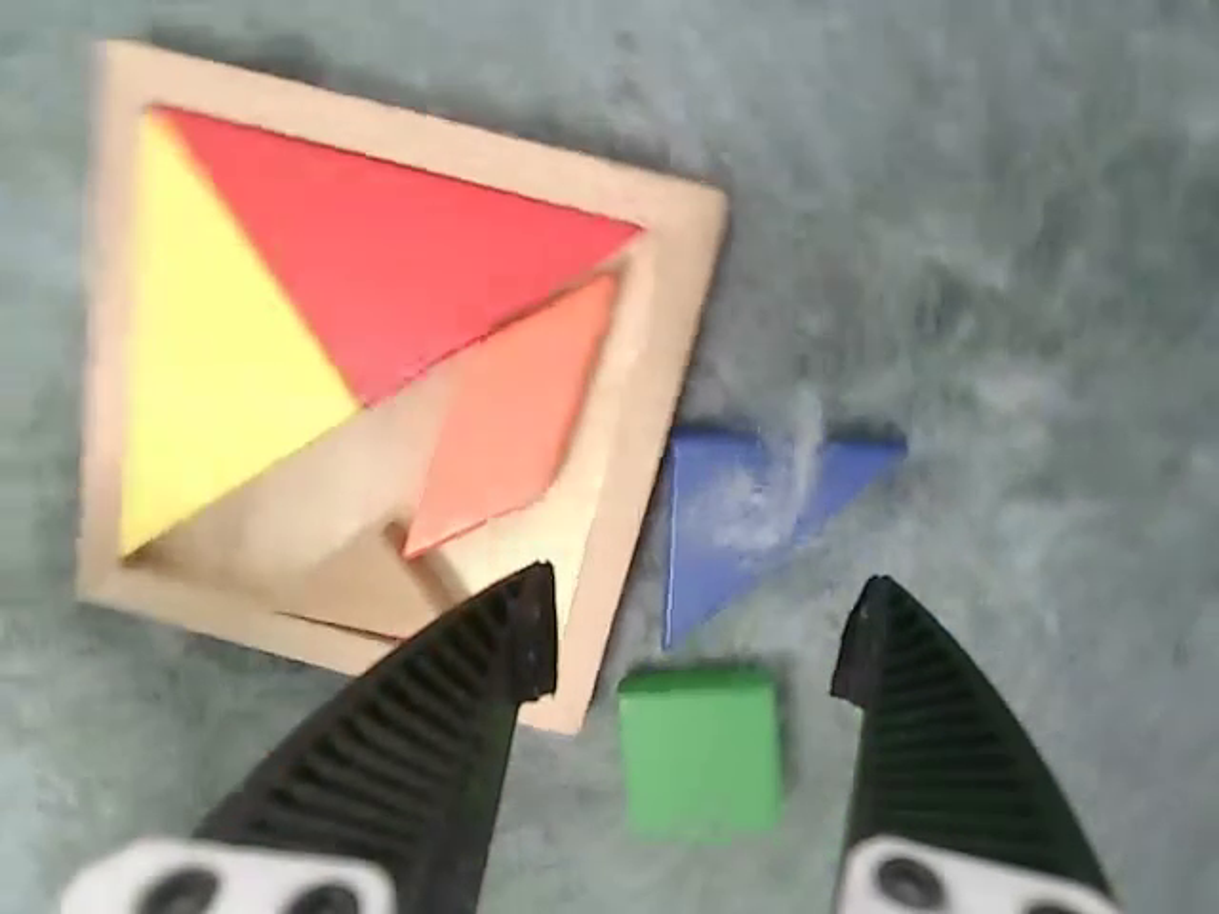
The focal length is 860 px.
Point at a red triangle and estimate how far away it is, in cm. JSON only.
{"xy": [404, 261], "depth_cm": 17.2}
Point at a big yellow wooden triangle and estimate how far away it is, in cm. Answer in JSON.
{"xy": [235, 389], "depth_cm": 18.4}
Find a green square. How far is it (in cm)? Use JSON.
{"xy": [699, 728], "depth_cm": 20.0}
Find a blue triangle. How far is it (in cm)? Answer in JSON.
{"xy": [743, 509], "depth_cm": 18.7}
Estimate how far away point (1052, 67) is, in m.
0.160
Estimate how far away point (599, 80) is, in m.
0.168
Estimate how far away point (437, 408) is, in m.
0.190
